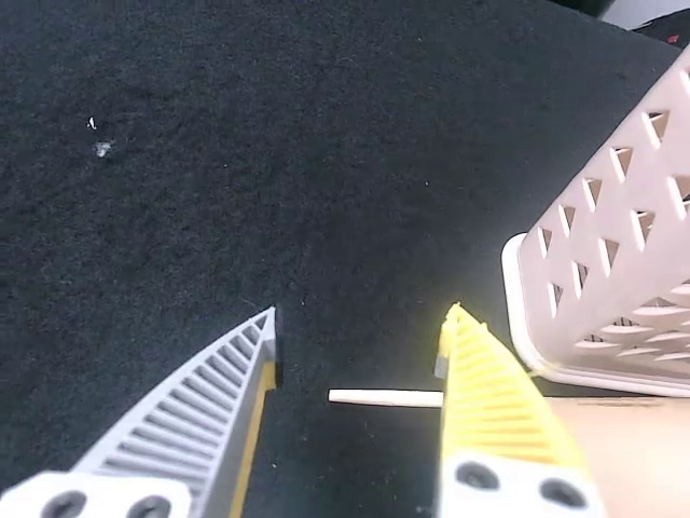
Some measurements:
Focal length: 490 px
(1) Is point <376, 392> at a shallower depth than point <411, 278>?
Solution: Yep
(2) Work out how far point <597, 432> is from the camera's viewpoint. Roughly is fine. Reply in plain English.
Solution: The distance between the lens and point <597, 432> is 19 cm.
(3) Which one's nearer, point <258, 214> or point <254, 489>? Reply in plain English.
Solution: Between point <258, 214> and point <254, 489>, the one more in the foreground is point <254, 489>.
(4) What's the range from the camera to point <78, 251>? Roughly is fine. Reply in plain English.
Solution: In camera coordinates, point <78, 251> has a depth of 20 cm.
(5) Please give distance of point <254, 489> from point <597, 432>. Roughly is fine. Reply in plain English.
Solution: A string stretched from point <254, 489> to point <597, 432> would measure 13 cm.
